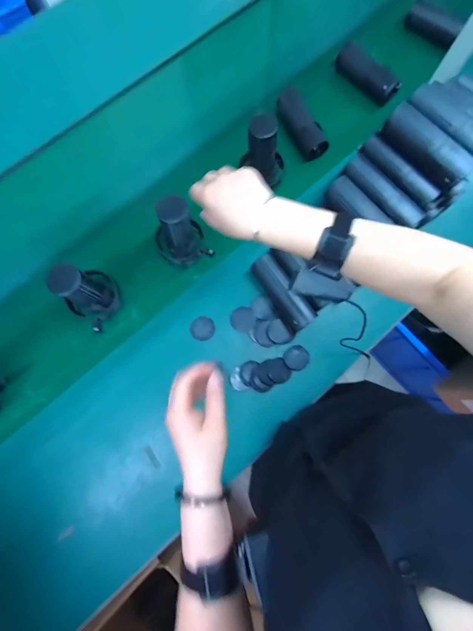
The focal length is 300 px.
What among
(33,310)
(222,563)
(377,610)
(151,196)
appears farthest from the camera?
(151,196)

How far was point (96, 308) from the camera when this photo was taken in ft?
1.962

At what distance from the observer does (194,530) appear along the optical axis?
0.311 meters

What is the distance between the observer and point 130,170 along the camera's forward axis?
890 mm

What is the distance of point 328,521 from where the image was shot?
228mm

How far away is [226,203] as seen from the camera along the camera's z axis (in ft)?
1.196

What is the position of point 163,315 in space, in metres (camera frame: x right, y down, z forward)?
(-0.169, 0.000, 0.694)

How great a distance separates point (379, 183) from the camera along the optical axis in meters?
0.526

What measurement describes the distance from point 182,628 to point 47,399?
1.881 ft

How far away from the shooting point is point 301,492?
268 mm

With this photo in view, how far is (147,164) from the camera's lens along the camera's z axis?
90.7 cm

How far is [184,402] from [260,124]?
0.494 m

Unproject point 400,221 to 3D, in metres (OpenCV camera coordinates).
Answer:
(0.292, -0.167, 0.535)

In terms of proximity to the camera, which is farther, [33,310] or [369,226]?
[33,310]

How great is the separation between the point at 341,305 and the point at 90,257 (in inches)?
26.53

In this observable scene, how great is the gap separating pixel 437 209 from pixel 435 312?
0.413m

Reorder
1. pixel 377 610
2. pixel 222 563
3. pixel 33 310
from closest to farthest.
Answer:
pixel 377 610 → pixel 222 563 → pixel 33 310

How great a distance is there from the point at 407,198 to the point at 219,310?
16.70 inches

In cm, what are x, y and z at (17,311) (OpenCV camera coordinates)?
(-48.2, -1.0, 66.4)

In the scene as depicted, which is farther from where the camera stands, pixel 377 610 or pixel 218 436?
pixel 218 436

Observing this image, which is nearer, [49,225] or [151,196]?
[49,225]

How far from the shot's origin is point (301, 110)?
0.685 m

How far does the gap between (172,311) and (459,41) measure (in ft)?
2.657
